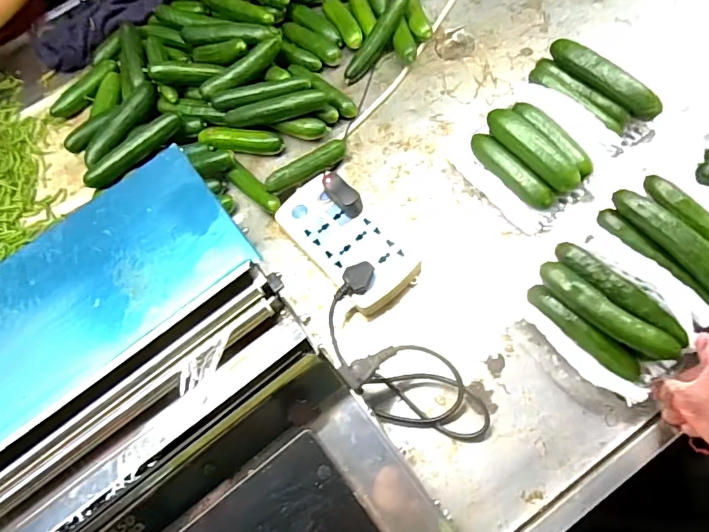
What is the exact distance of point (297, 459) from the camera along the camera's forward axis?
0.386 m

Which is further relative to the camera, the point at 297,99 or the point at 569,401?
the point at 297,99

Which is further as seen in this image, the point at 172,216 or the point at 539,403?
the point at 539,403

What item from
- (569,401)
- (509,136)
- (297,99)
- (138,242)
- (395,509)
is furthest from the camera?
(297,99)

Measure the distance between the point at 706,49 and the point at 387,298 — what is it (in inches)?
21.98

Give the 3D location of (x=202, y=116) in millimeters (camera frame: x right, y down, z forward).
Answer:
(-219, -217, 671)

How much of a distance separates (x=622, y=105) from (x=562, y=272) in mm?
245

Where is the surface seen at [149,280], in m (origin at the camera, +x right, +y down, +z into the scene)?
(-0.184, 0.013, 0.417)

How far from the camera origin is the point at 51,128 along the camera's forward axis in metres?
0.743

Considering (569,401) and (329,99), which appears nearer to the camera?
(569,401)

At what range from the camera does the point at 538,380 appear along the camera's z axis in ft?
1.638

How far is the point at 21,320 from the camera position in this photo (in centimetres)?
41.9

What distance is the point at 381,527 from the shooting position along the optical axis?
0.380m

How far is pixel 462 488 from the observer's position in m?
0.469

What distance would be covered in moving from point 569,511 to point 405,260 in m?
0.296

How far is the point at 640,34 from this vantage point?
2.151 ft

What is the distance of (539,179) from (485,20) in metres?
0.318

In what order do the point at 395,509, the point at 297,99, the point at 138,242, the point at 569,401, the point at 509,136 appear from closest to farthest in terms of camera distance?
the point at 395,509 → the point at 138,242 → the point at 569,401 → the point at 509,136 → the point at 297,99

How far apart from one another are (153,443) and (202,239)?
173mm

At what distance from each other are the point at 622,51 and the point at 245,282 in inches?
24.43

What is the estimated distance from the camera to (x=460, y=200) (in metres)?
0.596

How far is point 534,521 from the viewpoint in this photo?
0.443m

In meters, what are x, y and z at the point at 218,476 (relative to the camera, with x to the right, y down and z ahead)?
(-0.116, 0.180, 0.397)
